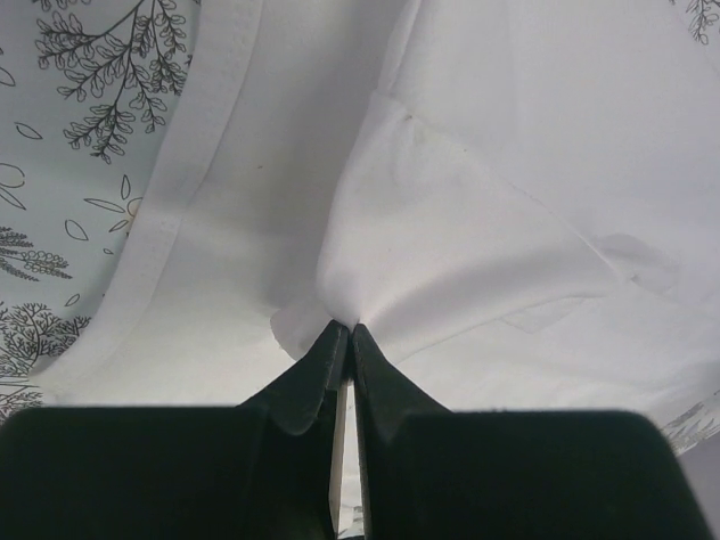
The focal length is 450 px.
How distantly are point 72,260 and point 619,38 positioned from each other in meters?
0.205

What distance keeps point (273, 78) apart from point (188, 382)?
14.6cm

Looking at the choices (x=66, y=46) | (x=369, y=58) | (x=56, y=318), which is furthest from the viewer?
(x=56, y=318)

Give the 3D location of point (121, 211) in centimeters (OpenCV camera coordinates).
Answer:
(-7.8, -1.9, 14.3)

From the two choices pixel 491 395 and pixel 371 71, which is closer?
pixel 371 71

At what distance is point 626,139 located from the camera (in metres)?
0.193

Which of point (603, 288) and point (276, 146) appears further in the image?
point (603, 288)

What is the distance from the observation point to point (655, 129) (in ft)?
0.636

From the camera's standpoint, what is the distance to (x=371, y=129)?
0.151 meters

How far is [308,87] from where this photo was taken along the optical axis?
0.446 feet

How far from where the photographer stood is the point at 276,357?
217 mm

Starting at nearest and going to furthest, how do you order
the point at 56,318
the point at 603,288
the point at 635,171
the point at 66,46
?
the point at 66,46
the point at 56,318
the point at 635,171
the point at 603,288

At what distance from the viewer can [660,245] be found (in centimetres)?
25.4

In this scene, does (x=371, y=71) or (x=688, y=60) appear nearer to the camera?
(x=371, y=71)

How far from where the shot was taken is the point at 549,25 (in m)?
0.147

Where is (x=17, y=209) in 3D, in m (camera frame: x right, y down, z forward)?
(-0.104, -0.019, 0.133)

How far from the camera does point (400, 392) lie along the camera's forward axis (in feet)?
0.279

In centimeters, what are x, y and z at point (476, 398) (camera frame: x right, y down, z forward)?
(8.1, 8.9, 30.9)

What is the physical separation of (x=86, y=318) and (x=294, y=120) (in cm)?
11.0

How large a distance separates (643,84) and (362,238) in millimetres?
125

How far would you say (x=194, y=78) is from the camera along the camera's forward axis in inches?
4.88

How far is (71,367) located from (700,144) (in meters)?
0.296

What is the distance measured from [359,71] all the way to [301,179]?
0.133 ft
